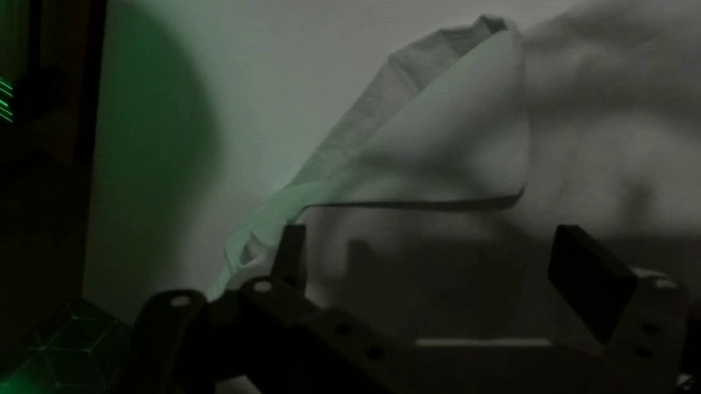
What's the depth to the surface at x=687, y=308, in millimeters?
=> I'd estimate 110 mm.
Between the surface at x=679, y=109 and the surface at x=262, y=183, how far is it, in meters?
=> Straight line: 0.259 m.
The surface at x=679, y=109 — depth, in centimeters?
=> The camera is 22.3 cm from the surface at x=679, y=109.
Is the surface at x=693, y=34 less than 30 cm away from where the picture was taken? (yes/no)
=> Yes
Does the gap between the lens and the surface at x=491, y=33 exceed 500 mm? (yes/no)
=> No
